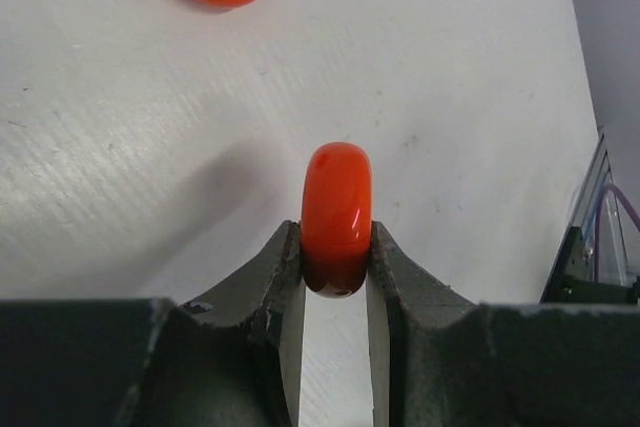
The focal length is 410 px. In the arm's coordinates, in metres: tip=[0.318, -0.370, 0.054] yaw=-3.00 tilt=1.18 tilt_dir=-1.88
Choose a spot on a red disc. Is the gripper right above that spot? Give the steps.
Red disc: at (337, 187)
Spot straight below the gripper: (277, 227)
Gap right in the image ≈ -0.026 m (as if seen from straight overhead; perspective puts the point's pixel right of the landing spot)
Gap up in the image ≈ 0.012 m
Image right, in the arm's axes = (cos(yaw), sin(yaw)) = (cos(-3.00), sin(-3.00)) = (-0.990, -0.141)
Image up, in the arm's axes = (-sin(yaw), cos(yaw)) = (0.141, -0.990)
Move = gap right * image right + gap up * image up = -0.026 * (-0.990, -0.141) + 0.012 * (0.141, -0.990) = (0.027, -0.008) m
Goal = tip + move = (0.318, -0.370) + (0.027, -0.008) = (0.345, -0.378) m
Length of the move = sqrt(0.027^2 + (-0.008)^2) = 0.028 m
Lined up (within 0.02 m)? 0.028 >= 0.02, so no
